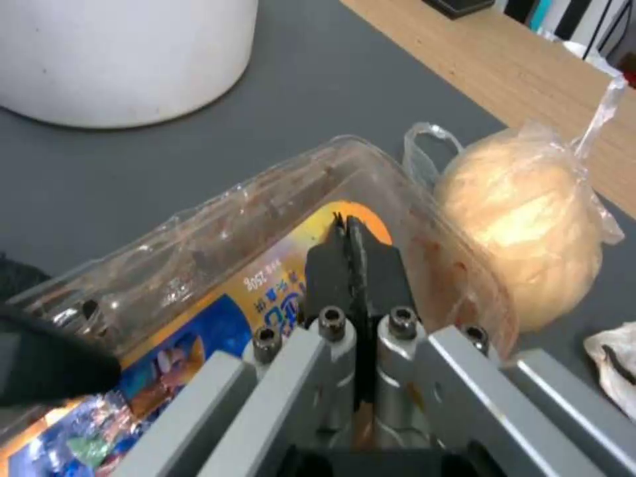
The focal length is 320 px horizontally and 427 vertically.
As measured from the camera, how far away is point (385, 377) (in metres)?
0.090

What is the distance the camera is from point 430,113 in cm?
25.8

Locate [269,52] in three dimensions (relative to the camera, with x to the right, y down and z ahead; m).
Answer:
(-0.040, -0.113, 0.269)

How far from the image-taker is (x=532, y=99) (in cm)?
30.7

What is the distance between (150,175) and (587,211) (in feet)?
0.696

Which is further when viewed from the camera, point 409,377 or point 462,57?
point 462,57

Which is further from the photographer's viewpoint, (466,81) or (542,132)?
(466,81)

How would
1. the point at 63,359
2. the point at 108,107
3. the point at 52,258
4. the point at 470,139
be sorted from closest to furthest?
the point at 63,359 < the point at 52,258 < the point at 108,107 < the point at 470,139

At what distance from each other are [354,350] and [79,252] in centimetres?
13.1

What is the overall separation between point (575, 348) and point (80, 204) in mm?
253

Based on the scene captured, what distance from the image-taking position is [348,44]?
301 mm

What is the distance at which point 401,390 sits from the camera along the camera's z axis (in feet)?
0.292

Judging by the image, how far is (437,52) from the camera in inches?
12.94

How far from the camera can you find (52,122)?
7.27 inches

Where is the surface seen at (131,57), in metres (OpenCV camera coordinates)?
(-0.099, -0.070, 0.171)

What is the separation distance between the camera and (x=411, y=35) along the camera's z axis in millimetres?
341

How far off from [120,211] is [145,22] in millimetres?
73

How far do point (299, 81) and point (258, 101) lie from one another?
4.1 centimetres

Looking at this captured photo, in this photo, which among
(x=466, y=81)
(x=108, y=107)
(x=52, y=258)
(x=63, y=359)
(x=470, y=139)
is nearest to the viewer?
(x=63, y=359)

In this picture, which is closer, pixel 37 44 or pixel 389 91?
pixel 37 44

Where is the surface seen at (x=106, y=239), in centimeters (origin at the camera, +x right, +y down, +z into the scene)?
(-9.9, 0.2, 15.1)

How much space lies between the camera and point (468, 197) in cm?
15.0
